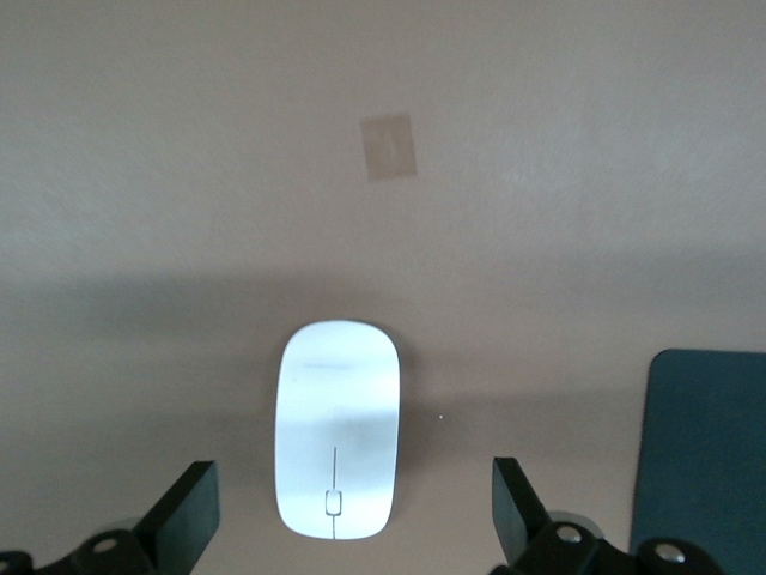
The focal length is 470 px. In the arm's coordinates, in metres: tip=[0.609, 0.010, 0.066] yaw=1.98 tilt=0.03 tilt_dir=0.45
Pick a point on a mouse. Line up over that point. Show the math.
Mouse: at (339, 427)
Spot straight below the gripper: (365, 407)
Offset right in the image: about -0.012 m
Offset up in the image: about -0.009 m
Image right, in the arm's axes = (cos(yaw), sin(yaw)) = (cos(1.98), sin(1.98)) = (-0.398, 0.917)
Image up, in the arm's axes = (-sin(yaw), cos(yaw)) = (-0.917, -0.398)
Move = offset right * image right + offset up * image up = -0.012 * (-0.398, 0.917) + (-0.009) * (-0.917, -0.398) = (0.013, -0.007) m
New position = tip + move = (0.609, 0.010) + (0.013, -0.007) = (0.622, 0.003) m
Distance to move = sqrt(0.013^2 + (-0.007)^2) = 0.015 m
Lined up before the move (within 0.02 m)? 0.015 < 0.02, so yes
